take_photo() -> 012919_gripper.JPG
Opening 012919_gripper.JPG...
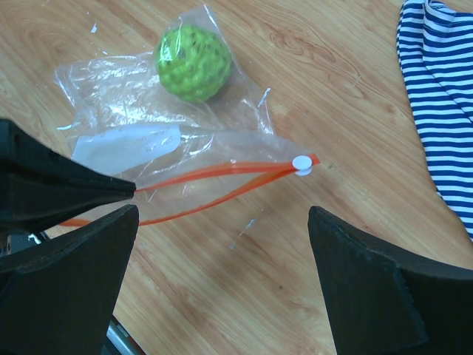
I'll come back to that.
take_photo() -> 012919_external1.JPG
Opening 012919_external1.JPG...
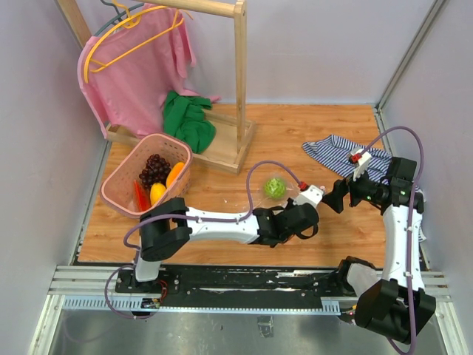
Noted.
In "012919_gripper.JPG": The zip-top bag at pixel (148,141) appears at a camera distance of 24.2cm.
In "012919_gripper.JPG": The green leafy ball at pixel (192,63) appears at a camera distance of 27.1cm.
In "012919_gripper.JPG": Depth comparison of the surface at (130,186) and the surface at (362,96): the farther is the surface at (362,96).
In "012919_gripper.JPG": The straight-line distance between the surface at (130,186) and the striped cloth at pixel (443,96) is 31.2cm.
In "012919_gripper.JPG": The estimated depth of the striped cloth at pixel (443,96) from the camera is 28.4cm.
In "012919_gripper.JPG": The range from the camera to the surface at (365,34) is 32.2cm.
